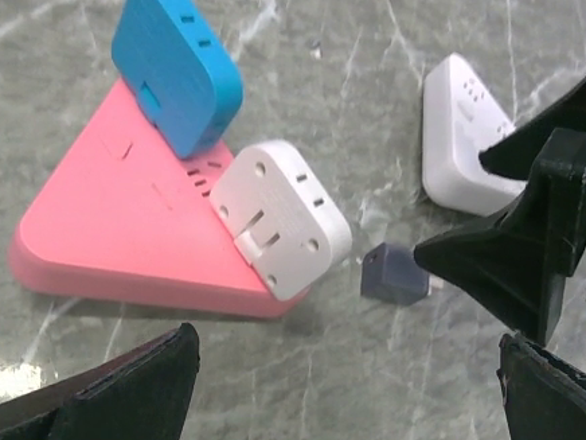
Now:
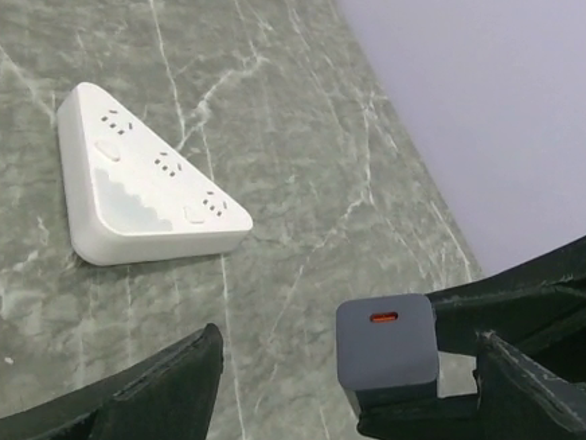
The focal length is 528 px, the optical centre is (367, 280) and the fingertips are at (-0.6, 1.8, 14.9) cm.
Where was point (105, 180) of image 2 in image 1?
[461, 133]
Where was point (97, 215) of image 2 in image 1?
[452, 158]
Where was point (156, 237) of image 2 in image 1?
[491, 189]
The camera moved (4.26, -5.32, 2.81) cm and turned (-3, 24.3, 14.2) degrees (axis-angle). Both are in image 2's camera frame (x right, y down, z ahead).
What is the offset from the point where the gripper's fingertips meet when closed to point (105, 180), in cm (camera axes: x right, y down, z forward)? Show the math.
In image 1: (461, 133)
Lens distortion: small
With the camera's turn undone = (461, 133) rotated by (3, -24.3, -14.2) degrees = (190, 107)
Parallax in x = 190 − 105 = 85 px
Pixels from centre = 190 − 367 = -177 px
Depth = (focal length × move right − pixels from centre × move ahead) ÷ parallax = (528 × 4.26 − (-177) × 2.81) ÷ 85 = (2249.28 − (-497.37)) ÷ 85 = 2746.65 ÷ 85 = 32.3 cm
Right of the camera ≈ -16.2 cm
Down from the camera ≈ -6.2 cm
Offset = (right, down, depth) − fingertips = (-16.2, -6.2, 32.3) − (-0.6, 1.8, 14.9) = (-15.6, -8.0, 17.4) cm
Between the fingers? no
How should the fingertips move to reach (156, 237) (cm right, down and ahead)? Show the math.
In image 1: (491, 189)
Lens distortion: small
With the camera's turn undone = (491, 189) rotated by (3, -24.3, -14.2) degrees = (236, 160)
Parallax in x = 236 − 156 = 80 px
Pixels from centre = 236 − 367 = -131 px
Depth = (focal length × move right − pixels from centre × move ahead) ÷ parallax = (528 × 4.26 − (-131) × 2.81) ÷ 80 = (2249.28 − (-368.11)) ÷ 80 = 2617.39 ÷ 80 = 32.7 cm
Right of the camera = (x − centre x) × depth ÷ focal length = (156 − 367) × 32.7 ÷ 528 = -13.1 cm
Down from the camera = (y − centre y) × depth ÷ focal length = (237 − 280) × 32.7 ÷ 528 = -2.7 cm
Offset = (right, down, depth) − fingertips = (-13.1, -2.7, 32.7) − (-0.6, 1.8, 14.9) = (-12.5, -4.5, 17.8) cm
Between the fingers? no
